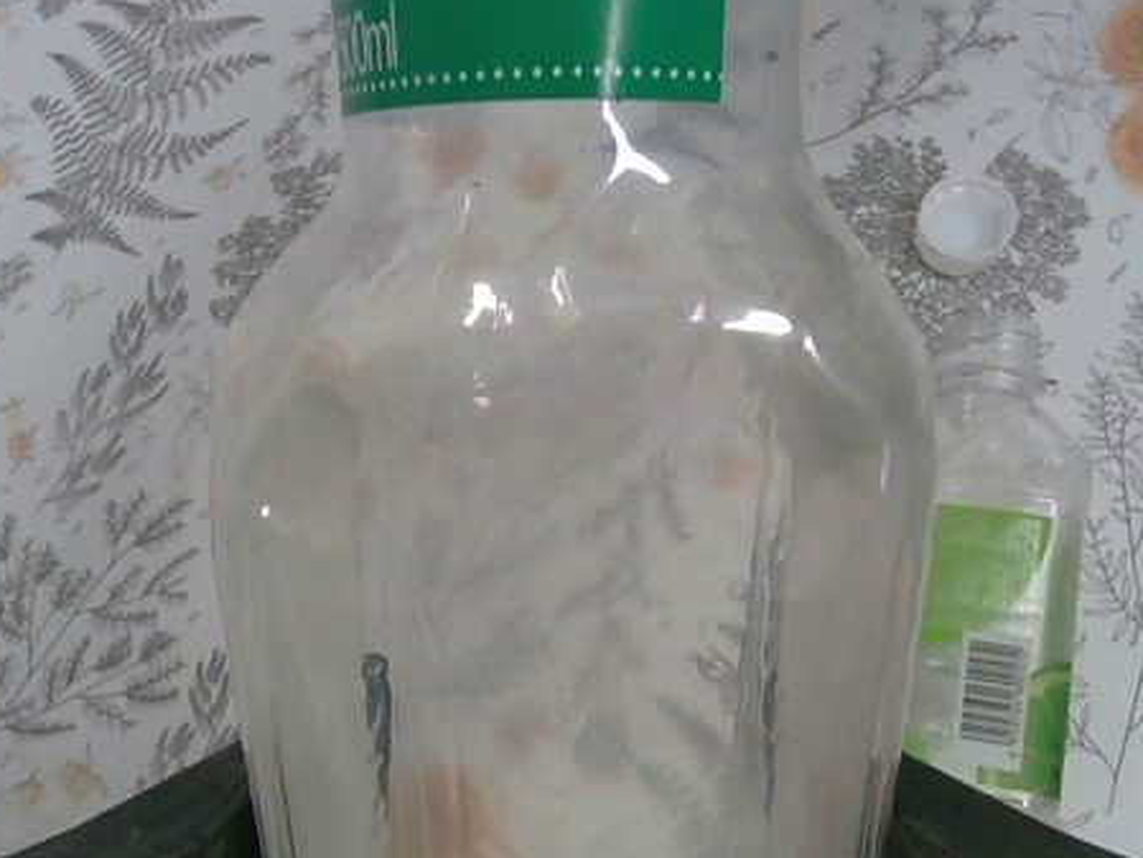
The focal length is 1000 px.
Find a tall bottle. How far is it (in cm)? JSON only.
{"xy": [1014, 477], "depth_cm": 26.6}
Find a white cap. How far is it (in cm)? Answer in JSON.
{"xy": [968, 215], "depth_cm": 33.5}
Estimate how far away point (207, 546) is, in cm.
35.8
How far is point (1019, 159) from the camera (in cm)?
34.1
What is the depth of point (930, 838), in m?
0.085
